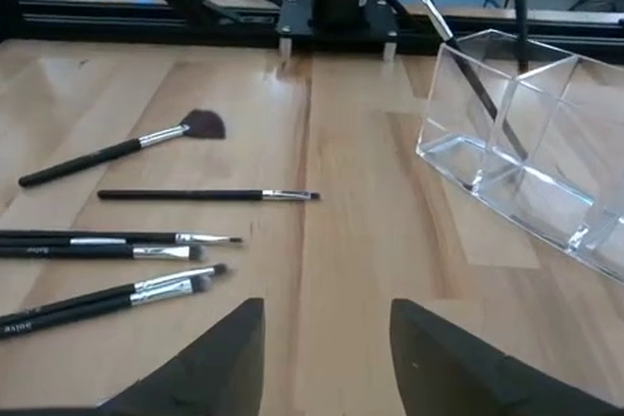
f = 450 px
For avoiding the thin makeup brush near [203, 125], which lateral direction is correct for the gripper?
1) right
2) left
1)
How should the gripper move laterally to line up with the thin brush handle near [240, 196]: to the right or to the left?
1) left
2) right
1)
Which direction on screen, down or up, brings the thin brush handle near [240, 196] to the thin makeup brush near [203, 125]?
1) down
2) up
2)
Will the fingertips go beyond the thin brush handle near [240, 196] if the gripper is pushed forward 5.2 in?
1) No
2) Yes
1)
